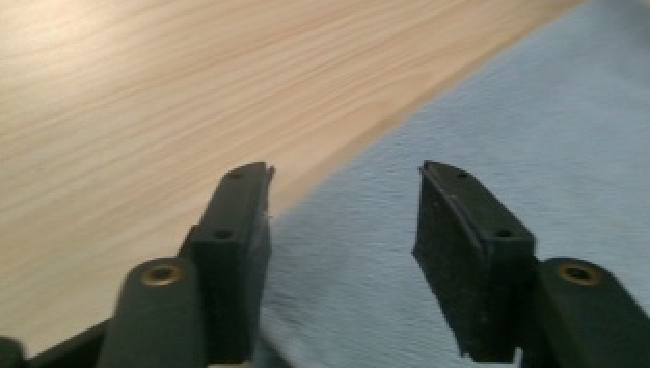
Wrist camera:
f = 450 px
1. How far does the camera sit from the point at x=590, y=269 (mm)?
~71 mm.
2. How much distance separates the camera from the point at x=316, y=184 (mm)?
~183 mm.
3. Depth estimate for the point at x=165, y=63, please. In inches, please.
~7.7 in.
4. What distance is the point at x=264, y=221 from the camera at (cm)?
~9.2 cm.
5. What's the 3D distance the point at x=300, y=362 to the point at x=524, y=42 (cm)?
~23.4 cm.
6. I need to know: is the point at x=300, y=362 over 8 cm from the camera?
Yes.
